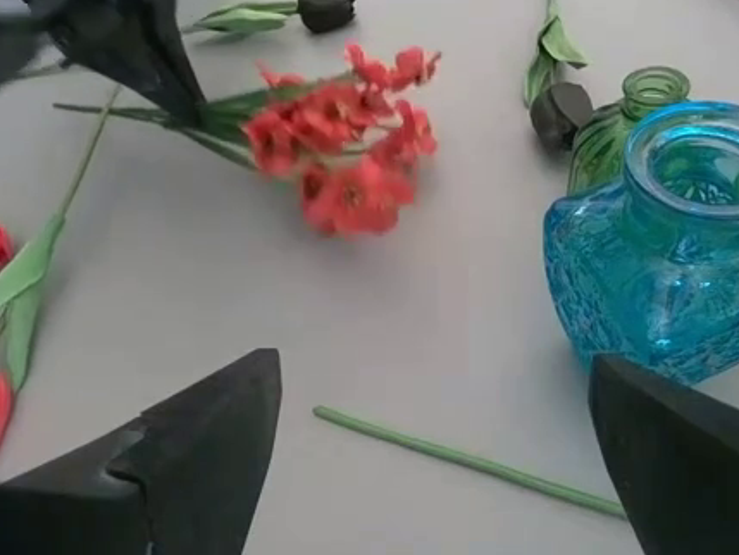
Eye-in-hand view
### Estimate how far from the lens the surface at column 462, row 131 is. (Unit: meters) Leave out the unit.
0.359

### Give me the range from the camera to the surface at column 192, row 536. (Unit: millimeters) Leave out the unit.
69

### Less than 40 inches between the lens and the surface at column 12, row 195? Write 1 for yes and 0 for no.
1

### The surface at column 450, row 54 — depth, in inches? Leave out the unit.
16.0

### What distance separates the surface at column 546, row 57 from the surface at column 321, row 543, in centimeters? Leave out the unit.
31.6

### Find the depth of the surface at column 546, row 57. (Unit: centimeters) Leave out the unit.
36.0

